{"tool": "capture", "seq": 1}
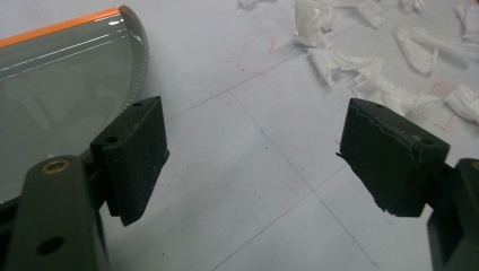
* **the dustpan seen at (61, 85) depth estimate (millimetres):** 168
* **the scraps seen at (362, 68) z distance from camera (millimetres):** 197
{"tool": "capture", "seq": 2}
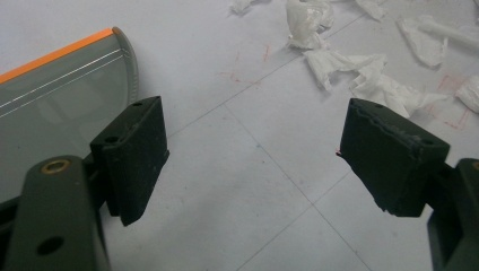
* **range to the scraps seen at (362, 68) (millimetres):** 187
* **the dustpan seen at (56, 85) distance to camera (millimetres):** 185
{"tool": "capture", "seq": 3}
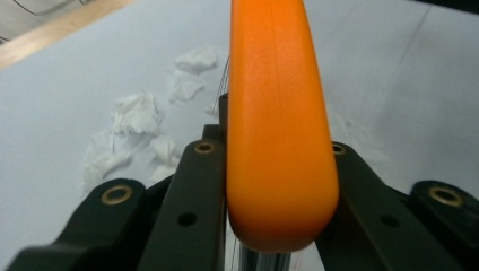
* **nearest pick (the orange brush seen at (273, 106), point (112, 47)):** orange brush seen at (273, 106)
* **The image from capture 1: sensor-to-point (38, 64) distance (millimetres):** 174
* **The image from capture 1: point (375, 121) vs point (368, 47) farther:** point (368, 47)
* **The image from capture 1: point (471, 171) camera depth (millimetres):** 66
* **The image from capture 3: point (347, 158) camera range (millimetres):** 80
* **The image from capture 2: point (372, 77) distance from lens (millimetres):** 182
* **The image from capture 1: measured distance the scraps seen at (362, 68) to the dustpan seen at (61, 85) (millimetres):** 226
